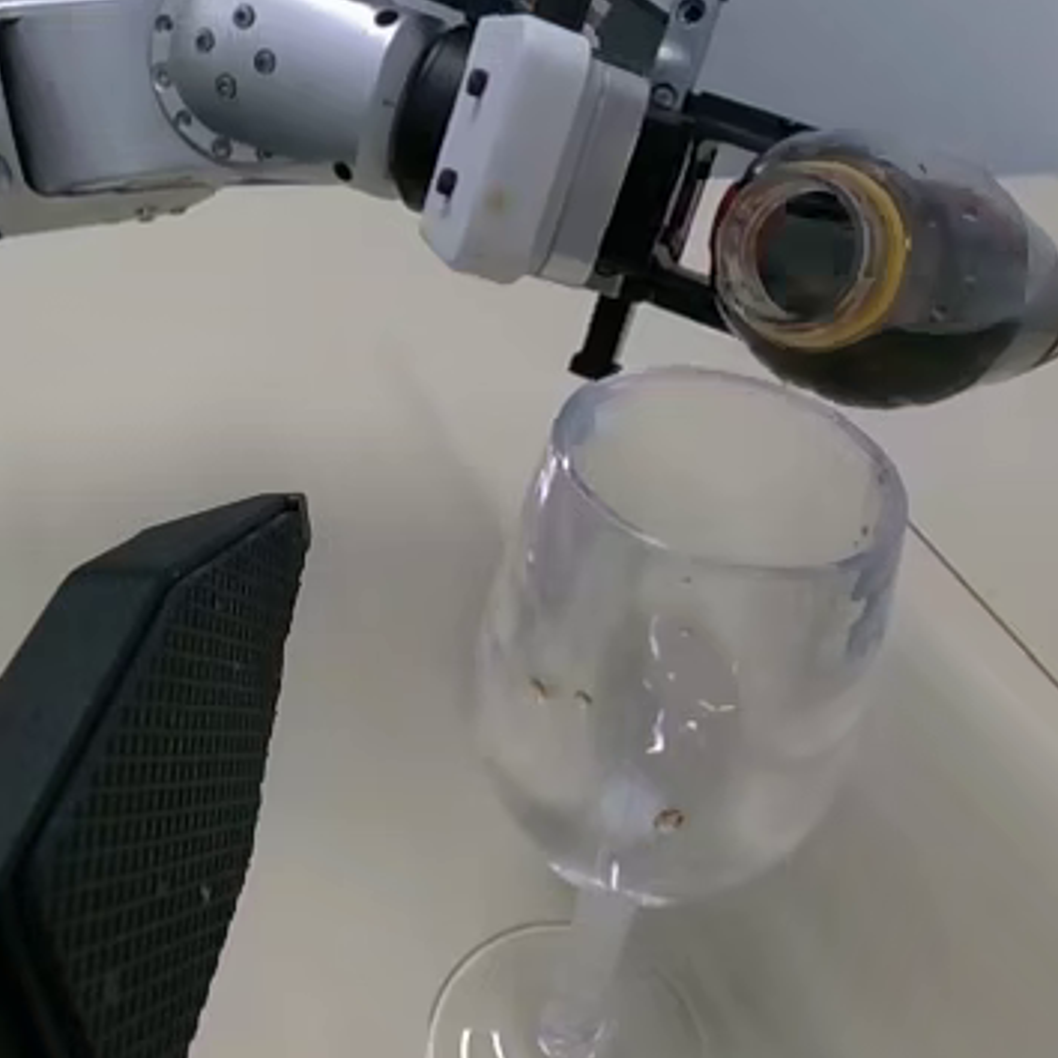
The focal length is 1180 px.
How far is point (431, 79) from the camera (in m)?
0.280
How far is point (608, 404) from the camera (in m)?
0.208
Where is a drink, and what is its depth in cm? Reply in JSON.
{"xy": [910, 360], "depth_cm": 21.4}
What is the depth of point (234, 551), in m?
0.087
